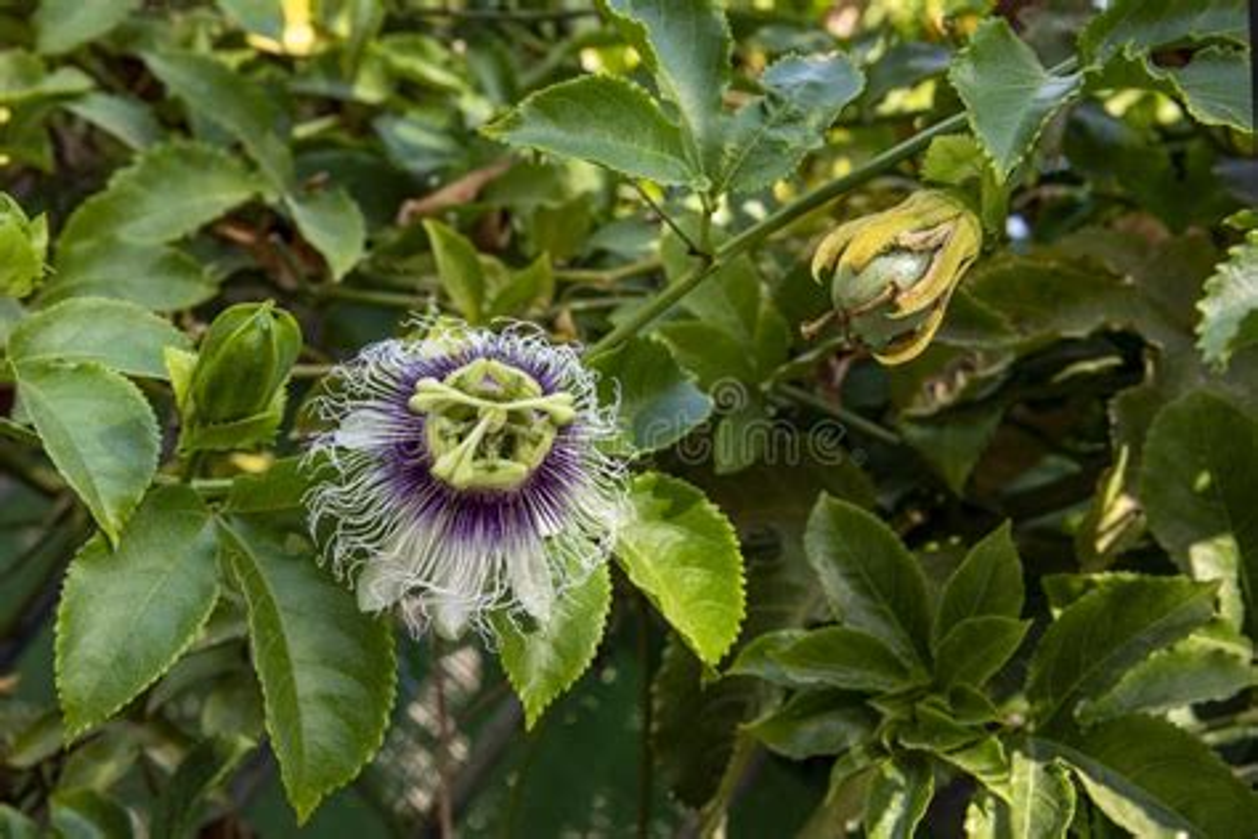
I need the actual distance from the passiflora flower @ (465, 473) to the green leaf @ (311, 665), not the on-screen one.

0.055 m.

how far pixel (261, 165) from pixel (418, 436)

0.248 m.

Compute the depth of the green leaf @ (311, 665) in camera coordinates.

0.593 m.

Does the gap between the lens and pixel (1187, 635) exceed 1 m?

No.

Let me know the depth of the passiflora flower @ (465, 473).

0.573 m.

